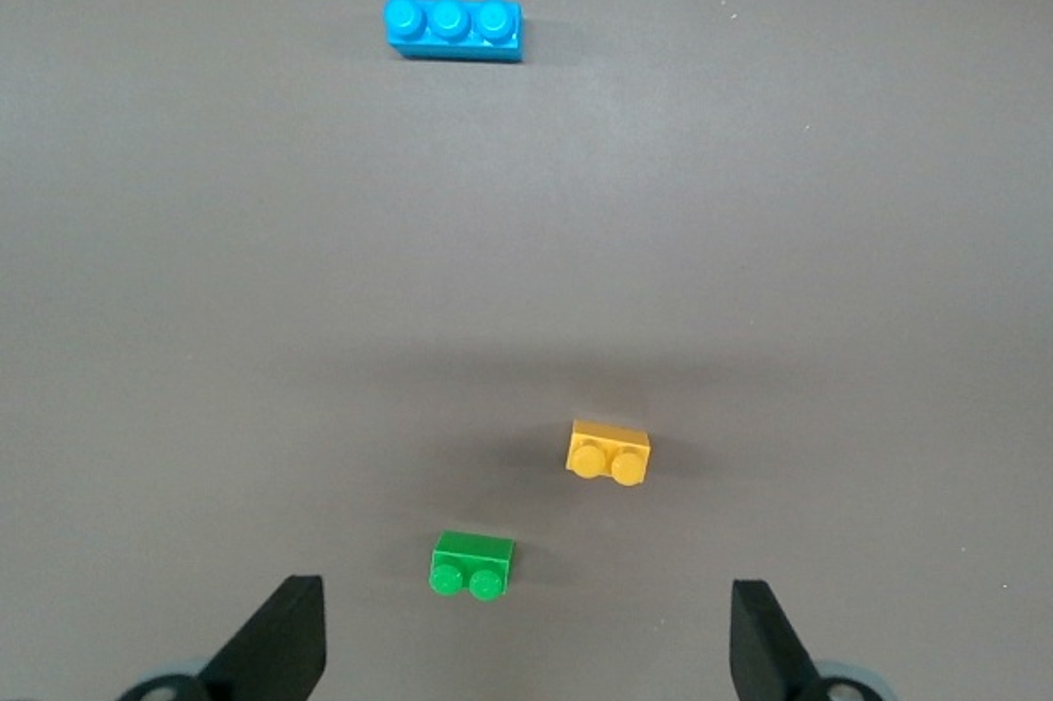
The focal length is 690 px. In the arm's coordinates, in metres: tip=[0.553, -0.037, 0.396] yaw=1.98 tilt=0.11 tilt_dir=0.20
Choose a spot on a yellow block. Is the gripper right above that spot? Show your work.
Yellow block: at (602, 451)
Where the gripper would land: (573, 312)
Gap right in the picture ≈ 0.021 m
Gap up in the picture ≈ -0.102 m
Picture right, in the arm's axes = (cos(yaw), sin(yaw)) = (cos(1.98), sin(1.98)) = (-0.398, 0.917)
Picture up, in the arm's axes = (-sin(yaw), cos(yaw)) = (-0.917, -0.398)
Move = gap right * picture right + gap up * picture up = 0.021 * (-0.398, 0.917) + (-0.102) * (-0.917, -0.398) = (0.085, 0.060) m
Target = tip + move = (0.553, -0.037) + (0.085, 0.060) = (0.638, 0.023) m
Length of the move = sqrt(0.085^2 + 0.060^2) = 0.104 m
Lined up (within 0.02 m)? 0.104 >= 0.02, so no
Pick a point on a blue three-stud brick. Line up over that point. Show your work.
Blue three-stud brick: at (445, 27)
Where the gripper would land: (573, 312)
Gap right in the picture ≈ -0.083 m
Gap up in the picture ≈ 0.210 m
Picture right, in the arm's axes = (cos(yaw), sin(yaw)) = (cos(1.98), sin(1.98)) = (-0.398, 0.917)
Picture up, in the arm's axes = (-sin(yaw), cos(yaw)) = (-0.917, -0.398)
Move = gap right * picture right + gap up * picture up = -0.083 * (-0.398, 0.917) + 0.210 * (-0.917, -0.398) = (-0.160, -0.160) m
Target = tip + move = (0.553, -0.037) + (-0.160, -0.160) = (0.393, -0.197) m
Length of the move = sqrt((-0.160)^2 + (-0.160)^2) = 0.226 m
Lined up before moving (within 0.02 m)? 0.226 >= 0.02, so no
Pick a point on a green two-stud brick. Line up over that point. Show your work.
Green two-stud brick: at (472, 561)
Where the gripper would land: (573, 312)
Gap right in the picture ≈ -0.084 m
Gap up in the picture ≈ -0.194 m
Picture right, in the arm's axes = (cos(yaw), sin(yaw)) = (cos(1.98), sin(1.98)) = (-0.398, 0.917)
Picture up, in the arm's axes = (-sin(yaw), cos(yaw)) = (-0.917, -0.398)
Move = gap right * picture right + gap up * picture up = -0.084 * (-0.398, 0.917) + (-0.194) * (-0.917, -0.398) = (0.211, 0.000) m
Target = tip + move = (0.553, -0.037) + (0.211, 0.000) = (0.764, -0.037) m
Length of the move = sqrt(0.211^2 + 0.000^2) = 0.211 m
Lined up before moving (within 0.02 m)? 0.211 >= 0.02, so no
